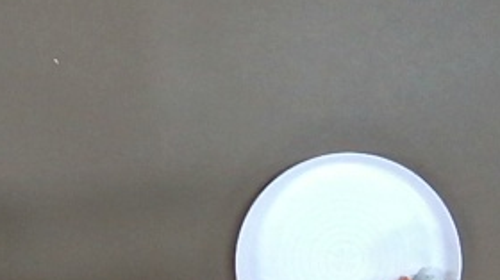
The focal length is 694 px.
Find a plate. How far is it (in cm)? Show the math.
Pixel: (322, 252)
Endpoints: (234, 264), (463, 264)
Span in the image = 463 − 234 = 229 px
Physical span ≈ 18.7 cm
Depth = focal length × physical span ÷ span in the image = 694 × 18.7 ÷ 229 = 56.7 cm
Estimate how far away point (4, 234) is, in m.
0.60
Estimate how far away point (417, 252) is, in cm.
57.6
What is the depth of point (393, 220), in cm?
57.6
